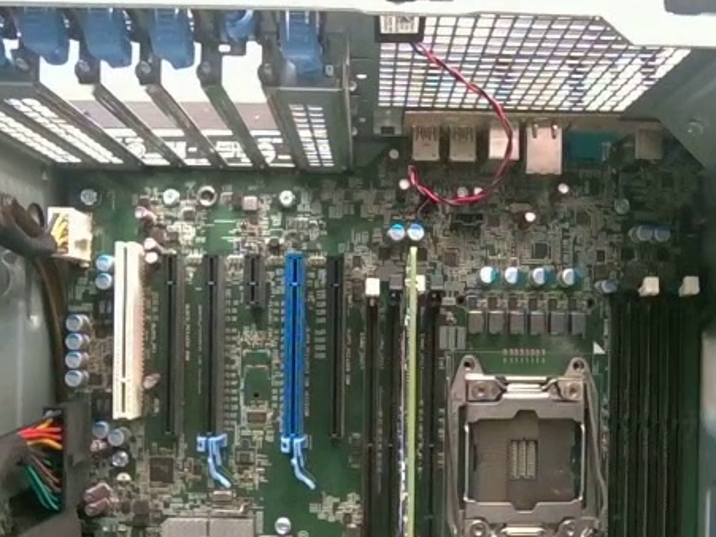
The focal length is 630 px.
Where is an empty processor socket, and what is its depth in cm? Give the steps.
Position in the image: (521, 456)
Edge pixels: (446, 456), (599, 456)
Size in pixels = 599 − 446 = 153 px
Actual size ≈ 7.8 cm
Distance = focal length × actual size / size in pixels = 630 × 7.8 / 153 = 32.1 cm
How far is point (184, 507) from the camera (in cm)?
31.7
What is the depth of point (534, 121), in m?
0.29
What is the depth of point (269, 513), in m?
0.32
